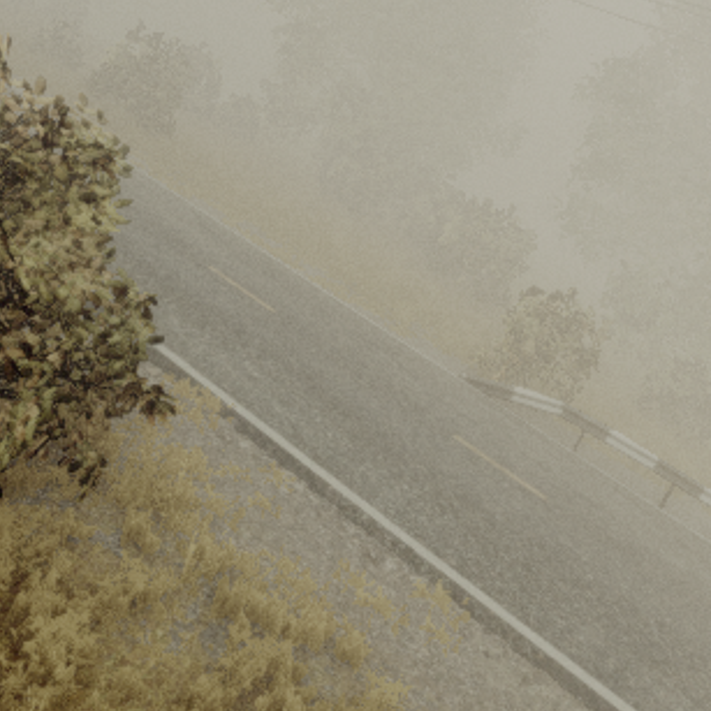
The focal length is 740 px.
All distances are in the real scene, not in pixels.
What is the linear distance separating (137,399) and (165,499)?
112 cm

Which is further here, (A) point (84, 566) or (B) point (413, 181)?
(B) point (413, 181)

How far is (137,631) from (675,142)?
26.2m

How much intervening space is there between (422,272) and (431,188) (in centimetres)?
825

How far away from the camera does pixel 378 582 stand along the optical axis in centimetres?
882

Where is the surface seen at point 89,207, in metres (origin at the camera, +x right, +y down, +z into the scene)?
(-2.31, -1.31, 6.35)

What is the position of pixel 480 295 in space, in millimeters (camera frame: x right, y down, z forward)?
(4314, -2188, 25434)

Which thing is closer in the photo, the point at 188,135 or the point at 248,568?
the point at 248,568

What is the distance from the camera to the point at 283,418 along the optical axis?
10.8 m

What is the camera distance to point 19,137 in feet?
20.8

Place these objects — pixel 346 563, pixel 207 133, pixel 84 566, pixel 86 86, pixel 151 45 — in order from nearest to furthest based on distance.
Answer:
pixel 84 566 → pixel 346 563 → pixel 151 45 → pixel 86 86 → pixel 207 133

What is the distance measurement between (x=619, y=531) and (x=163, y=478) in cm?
810

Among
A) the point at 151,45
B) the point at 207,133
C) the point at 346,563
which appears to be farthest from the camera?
the point at 207,133

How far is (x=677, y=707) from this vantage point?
9129 mm

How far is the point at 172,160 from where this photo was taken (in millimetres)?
22686

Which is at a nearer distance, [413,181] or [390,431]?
[390,431]

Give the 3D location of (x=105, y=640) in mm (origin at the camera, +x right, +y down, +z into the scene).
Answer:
(-2001, 2205, 6539)

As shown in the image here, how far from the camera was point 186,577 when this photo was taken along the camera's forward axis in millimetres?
7299

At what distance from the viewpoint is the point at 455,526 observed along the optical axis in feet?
33.9

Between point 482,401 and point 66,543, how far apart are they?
33.5 feet

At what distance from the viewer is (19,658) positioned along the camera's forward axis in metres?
6.11

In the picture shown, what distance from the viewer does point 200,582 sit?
293 inches

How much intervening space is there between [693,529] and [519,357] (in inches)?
199
